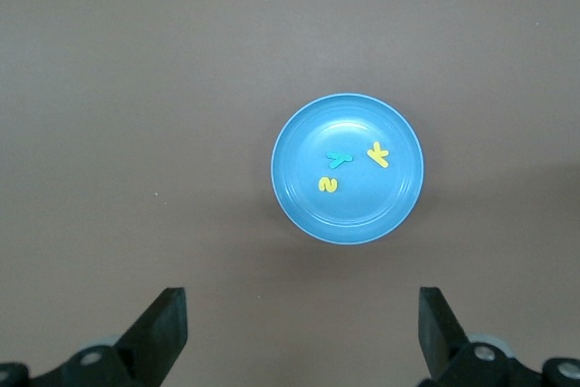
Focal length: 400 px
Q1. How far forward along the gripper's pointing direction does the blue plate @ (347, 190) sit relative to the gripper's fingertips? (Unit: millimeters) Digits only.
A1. 365

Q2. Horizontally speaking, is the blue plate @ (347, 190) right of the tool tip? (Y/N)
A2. Y

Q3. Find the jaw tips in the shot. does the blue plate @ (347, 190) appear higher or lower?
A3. higher

